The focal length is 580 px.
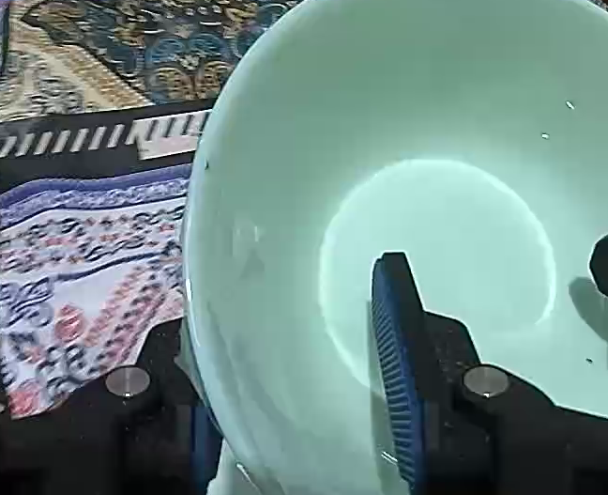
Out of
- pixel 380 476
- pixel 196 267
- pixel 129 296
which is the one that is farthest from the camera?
pixel 129 296

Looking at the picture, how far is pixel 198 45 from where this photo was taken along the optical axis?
32.1cm

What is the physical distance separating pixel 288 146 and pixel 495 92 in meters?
0.061

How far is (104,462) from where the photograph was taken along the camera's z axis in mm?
67

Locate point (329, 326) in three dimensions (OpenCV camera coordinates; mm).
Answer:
(6, 18, 128)

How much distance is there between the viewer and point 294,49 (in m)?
0.107

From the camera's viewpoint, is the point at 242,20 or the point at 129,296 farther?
the point at 242,20

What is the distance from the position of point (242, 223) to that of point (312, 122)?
0.030 m

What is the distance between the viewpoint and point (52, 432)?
0.073 meters

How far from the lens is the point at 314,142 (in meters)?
0.125

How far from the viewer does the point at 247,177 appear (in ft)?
0.348

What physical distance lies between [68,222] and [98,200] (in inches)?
0.82

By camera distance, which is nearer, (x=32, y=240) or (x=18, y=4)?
(x=32, y=240)

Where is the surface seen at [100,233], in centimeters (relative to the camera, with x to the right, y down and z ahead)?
(-9.9, -0.4, 27.2)

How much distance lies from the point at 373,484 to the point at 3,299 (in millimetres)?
204

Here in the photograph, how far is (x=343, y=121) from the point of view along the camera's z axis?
128 mm

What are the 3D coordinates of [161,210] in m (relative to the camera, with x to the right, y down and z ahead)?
(-0.072, -0.017, 0.286)

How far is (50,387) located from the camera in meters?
0.230

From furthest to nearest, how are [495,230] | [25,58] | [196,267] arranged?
[25,58] > [495,230] > [196,267]

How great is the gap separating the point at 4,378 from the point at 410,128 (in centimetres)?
20.3

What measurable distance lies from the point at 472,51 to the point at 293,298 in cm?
7.4

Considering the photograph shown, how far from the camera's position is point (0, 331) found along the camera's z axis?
235 mm

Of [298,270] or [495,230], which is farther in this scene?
[495,230]
